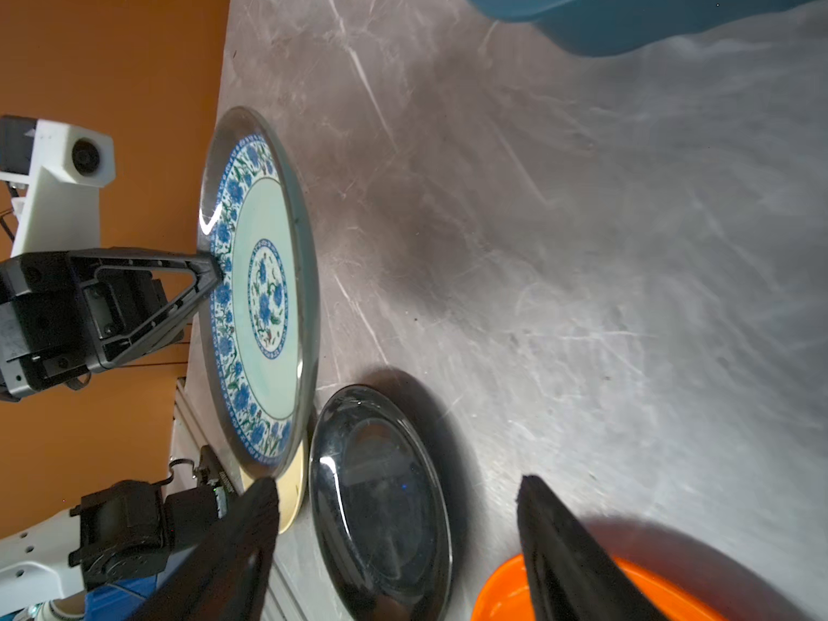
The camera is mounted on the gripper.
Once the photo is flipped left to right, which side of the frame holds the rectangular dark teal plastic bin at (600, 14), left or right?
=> left
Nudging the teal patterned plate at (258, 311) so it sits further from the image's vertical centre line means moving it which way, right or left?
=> left
